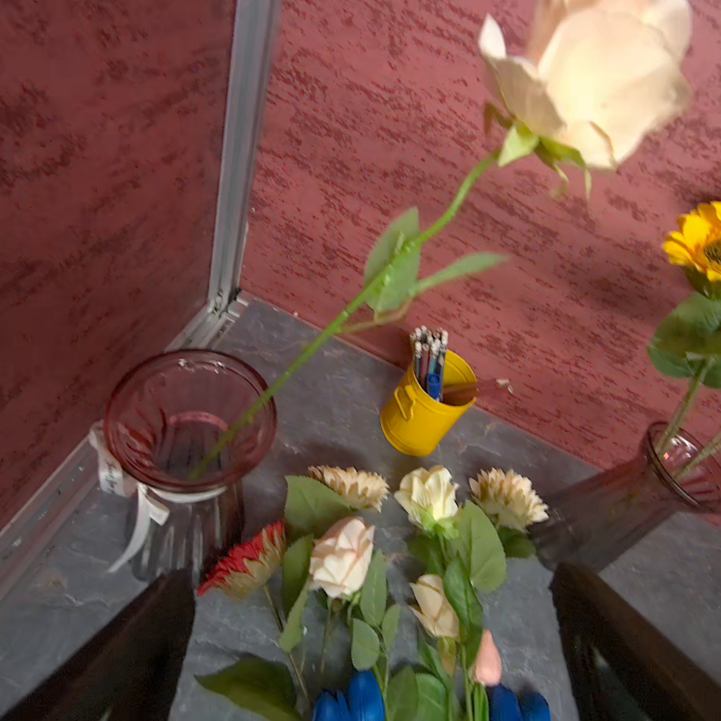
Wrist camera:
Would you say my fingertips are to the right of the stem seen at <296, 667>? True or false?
true
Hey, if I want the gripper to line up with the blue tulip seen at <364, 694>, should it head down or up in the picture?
down
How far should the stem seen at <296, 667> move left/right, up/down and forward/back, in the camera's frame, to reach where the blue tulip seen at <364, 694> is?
right 2.4 inches, down 0.3 inches, back 0.7 inches
